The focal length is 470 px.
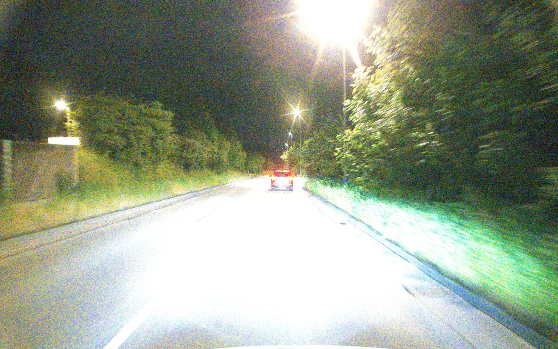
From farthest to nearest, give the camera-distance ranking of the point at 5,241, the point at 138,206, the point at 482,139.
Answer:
the point at 138,206, the point at 5,241, the point at 482,139

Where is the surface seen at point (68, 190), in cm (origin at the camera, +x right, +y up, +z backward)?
(-653, -53, -1425)

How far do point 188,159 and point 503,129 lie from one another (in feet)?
104

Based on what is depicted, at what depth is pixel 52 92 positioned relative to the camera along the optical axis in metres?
50.6

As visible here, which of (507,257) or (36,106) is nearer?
(507,257)

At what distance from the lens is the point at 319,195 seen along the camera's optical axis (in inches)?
1071

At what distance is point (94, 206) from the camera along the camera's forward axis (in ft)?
47.0

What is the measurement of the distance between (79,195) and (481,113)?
11625 millimetres

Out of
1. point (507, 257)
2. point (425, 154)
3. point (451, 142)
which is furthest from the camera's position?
point (425, 154)

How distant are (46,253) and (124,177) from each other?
12.5 m

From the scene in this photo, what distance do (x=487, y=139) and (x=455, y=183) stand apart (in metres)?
2.97

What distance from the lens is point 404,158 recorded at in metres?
10.9

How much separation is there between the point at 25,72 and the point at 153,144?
33.5 meters

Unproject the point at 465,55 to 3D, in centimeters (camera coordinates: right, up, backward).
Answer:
(351, 215, -907)

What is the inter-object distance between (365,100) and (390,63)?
3.31 meters

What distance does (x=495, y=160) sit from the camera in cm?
643

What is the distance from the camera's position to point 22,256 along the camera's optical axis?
8.43m

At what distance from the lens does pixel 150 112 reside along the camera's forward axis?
24.4 meters

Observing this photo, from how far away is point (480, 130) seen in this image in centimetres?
834

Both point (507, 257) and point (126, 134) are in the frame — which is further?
point (126, 134)

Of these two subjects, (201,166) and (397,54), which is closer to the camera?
(397,54)

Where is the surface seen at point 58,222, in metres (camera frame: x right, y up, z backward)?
(-5.60, -1.20, -11.70)

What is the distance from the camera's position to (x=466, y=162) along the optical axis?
8.32 metres
